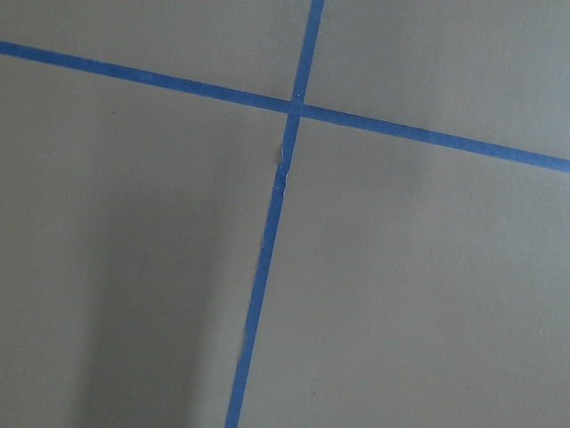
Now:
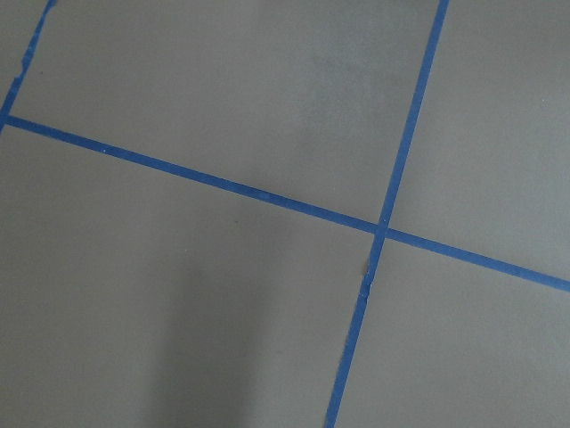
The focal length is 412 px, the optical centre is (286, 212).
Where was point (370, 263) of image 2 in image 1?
[284, 149]
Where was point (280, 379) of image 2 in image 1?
[188, 294]
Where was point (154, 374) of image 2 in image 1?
[35, 304]
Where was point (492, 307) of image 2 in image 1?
[432, 188]
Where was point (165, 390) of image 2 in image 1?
[51, 320]
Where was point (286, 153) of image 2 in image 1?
[169, 20]
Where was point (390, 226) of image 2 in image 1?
[306, 102]
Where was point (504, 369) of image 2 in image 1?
[447, 258]
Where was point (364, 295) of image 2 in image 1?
[280, 188]
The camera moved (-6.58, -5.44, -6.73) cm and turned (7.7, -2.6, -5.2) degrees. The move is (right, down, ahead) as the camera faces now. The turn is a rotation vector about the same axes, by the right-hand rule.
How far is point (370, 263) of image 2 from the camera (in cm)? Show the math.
In image 1: (284, 149)
Lens distortion: small
With the camera's turn undone = (284, 149) rotated by (-7.7, 2.6, 5.2) degrees = (306, 206)
Shift in x = 306 - 370 = -64 px
Pixels from centre = 306 - 286 = 20 px
Depth = (focal length * move right - pixels from centre * move ahead) / shift = (412 * (-6.58) - 20 * (-6.73)) / (-64) = (-2710.96 - (-134.6)) / (-64) = -2576.36 / (-64) = 40.3 cm
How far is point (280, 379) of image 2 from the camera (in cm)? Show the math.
In image 1: (188, 294)
Lens distortion: small
With the camera's turn undone = (188, 294) rotated by (-7.7, 2.6, 5.2) degrees = (195, 343)
Shift in x = 195 - 280 = -85 px
Pixels from centre = 195 - 286 = -91 px
Depth = (focal length * move right - pixels from centre * move ahead) / shift = (412 * (-6.58) - (-91) * (-6.73)) / (-85) = (-2710.96 - 612.43) / (-85) = -3323.39 / (-85) = 39.1 cm
